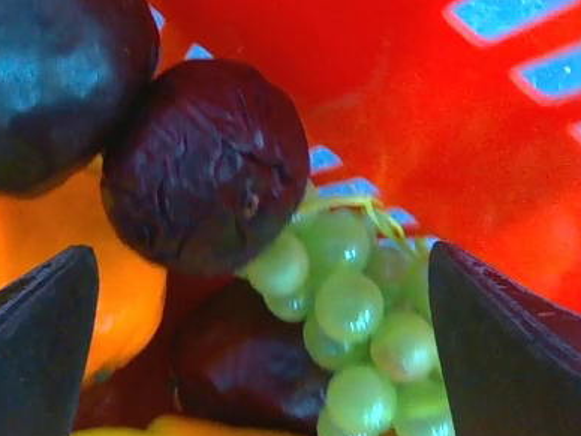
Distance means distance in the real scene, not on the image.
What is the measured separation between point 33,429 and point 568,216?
112 millimetres

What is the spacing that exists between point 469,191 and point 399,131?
2.3cm

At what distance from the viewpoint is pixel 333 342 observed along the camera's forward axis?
178 millimetres

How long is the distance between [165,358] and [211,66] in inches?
5.06

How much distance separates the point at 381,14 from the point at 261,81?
39mm

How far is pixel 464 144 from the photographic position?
0.14m

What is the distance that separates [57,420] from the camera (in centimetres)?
12.0

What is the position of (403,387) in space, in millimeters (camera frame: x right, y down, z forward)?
(30, 45, 179)

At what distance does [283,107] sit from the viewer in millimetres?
149

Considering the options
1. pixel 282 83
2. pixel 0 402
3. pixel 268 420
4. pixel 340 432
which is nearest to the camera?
pixel 0 402

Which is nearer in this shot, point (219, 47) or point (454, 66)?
point (454, 66)

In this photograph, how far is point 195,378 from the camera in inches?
8.75

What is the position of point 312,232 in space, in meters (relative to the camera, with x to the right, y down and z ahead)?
(0.006, 0.004, 0.181)

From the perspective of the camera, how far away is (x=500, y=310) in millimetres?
105

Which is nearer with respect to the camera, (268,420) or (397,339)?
(397,339)

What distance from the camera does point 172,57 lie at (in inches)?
7.13

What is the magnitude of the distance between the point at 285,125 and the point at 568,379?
0.08m

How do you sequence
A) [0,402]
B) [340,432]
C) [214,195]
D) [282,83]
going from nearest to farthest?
[0,402], [214,195], [282,83], [340,432]

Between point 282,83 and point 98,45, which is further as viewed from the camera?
point 282,83

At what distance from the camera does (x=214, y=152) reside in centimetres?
13.6

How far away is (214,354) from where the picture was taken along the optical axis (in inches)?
8.73

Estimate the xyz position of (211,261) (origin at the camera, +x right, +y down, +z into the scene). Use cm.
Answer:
(-1.8, 1.0, 14.6)

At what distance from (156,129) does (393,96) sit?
5.0 cm
